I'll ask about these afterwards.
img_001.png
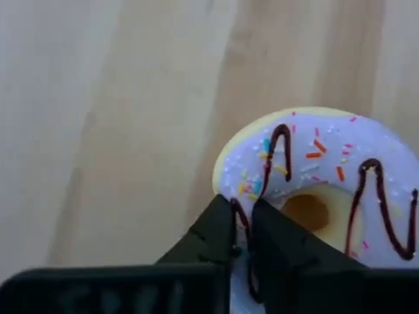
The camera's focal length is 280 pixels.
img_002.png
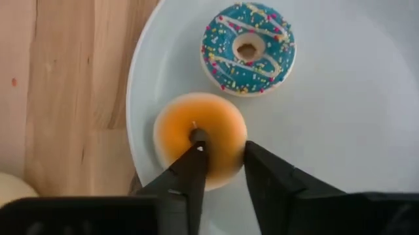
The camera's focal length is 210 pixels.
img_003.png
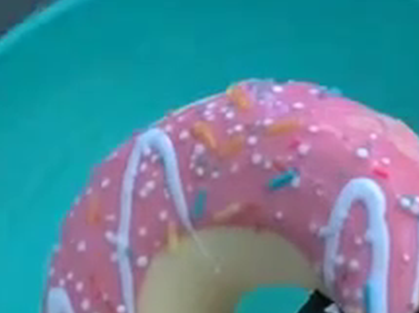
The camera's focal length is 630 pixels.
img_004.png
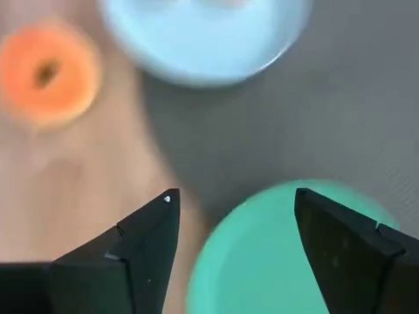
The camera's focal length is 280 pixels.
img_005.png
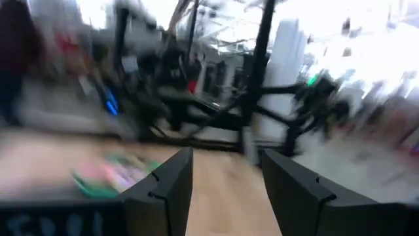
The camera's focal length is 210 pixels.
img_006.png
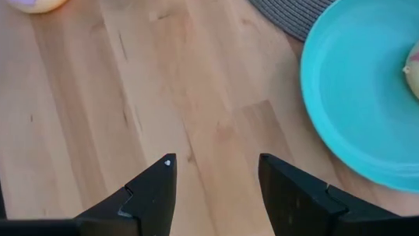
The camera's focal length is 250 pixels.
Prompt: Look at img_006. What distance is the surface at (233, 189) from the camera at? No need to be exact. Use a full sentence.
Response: The camera is separated from the surface at (233, 189) by 237 mm.

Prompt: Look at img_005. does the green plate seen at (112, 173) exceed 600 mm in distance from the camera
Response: nope

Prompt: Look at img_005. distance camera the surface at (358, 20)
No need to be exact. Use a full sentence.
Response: Seen from the camera, the surface at (358, 20) lies at a depth of 1820 mm.

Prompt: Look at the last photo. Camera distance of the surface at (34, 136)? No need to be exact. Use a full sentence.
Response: The distance between the lens and the surface at (34, 136) is 244 mm.

